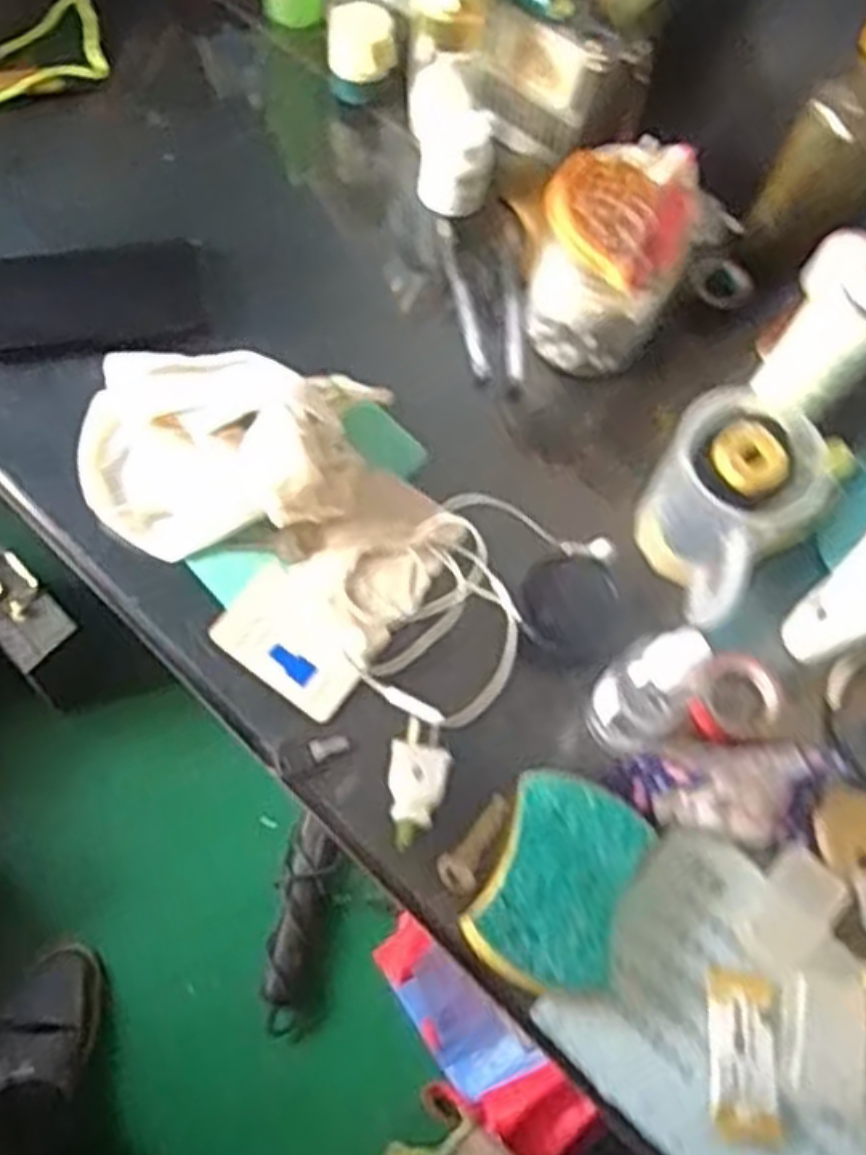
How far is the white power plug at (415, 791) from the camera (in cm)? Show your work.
Endpoints: (420, 721), (402, 847)
Physical size: about 7.2 cm
Apparent size = sqrt((420 - 402)^2 + (847 - 721)^2) = 127 px
Focal length: about 1090 px
Distance from the camera = focal length * physical size / apparent size = 1090 * 7.2 / 127 = 61.8 cm
